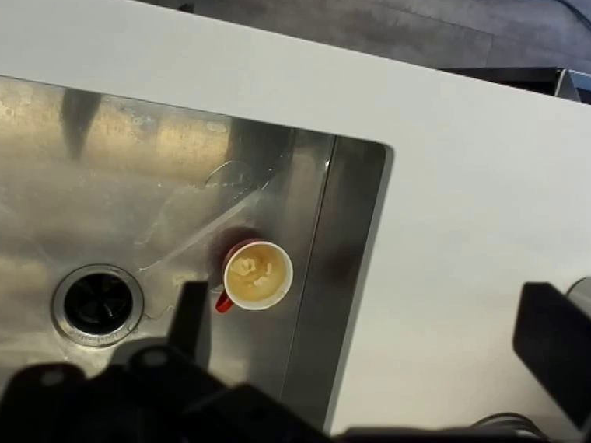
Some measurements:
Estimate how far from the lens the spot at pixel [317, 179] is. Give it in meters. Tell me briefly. It's roughly 0.817 meters from the lens.
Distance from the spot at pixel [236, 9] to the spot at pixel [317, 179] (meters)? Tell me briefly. That's roughly 1.084 meters.
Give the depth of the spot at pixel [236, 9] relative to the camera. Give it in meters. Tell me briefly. Maybe 1.714 meters.
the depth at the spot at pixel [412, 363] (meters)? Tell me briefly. Estimated at 0.754 meters.
